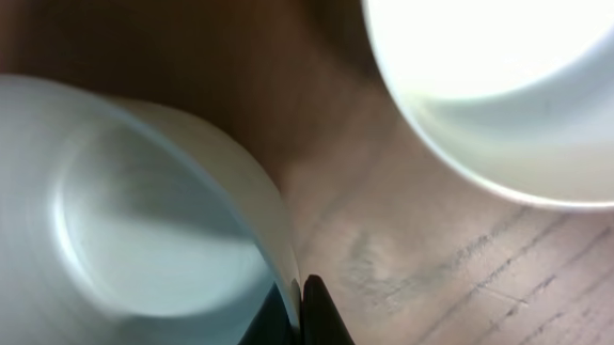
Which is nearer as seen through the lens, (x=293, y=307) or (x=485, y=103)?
(x=293, y=307)

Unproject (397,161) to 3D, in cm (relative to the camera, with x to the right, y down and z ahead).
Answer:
(3.7, -0.4, 14.2)

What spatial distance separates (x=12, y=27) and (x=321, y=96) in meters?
0.13

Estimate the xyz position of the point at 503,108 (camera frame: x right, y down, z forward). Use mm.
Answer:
(73, -24, 131)

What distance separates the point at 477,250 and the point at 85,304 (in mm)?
161

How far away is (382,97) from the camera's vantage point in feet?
0.45

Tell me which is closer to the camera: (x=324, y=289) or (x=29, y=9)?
(x=324, y=289)

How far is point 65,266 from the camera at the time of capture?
5.11 inches

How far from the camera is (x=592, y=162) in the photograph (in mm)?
108

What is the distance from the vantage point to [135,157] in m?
0.12

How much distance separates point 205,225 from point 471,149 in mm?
96

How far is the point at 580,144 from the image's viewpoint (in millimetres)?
116

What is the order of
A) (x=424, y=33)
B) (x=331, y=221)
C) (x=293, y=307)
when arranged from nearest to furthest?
(x=293, y=307) < (x=424, y=33) < (x=331, y=221)

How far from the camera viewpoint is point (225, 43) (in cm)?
13.5

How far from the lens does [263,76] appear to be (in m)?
0.14

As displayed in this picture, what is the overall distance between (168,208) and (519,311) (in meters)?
0.15

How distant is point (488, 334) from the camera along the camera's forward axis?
15.8cm

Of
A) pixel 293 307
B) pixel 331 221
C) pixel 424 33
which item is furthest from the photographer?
pixel 331 221

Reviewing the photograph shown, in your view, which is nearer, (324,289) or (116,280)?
(324,289)

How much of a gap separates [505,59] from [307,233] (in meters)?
0.10

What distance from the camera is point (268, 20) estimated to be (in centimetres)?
13.2

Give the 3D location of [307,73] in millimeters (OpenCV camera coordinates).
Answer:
(0, -39, 136)

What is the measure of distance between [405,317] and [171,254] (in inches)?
4.20
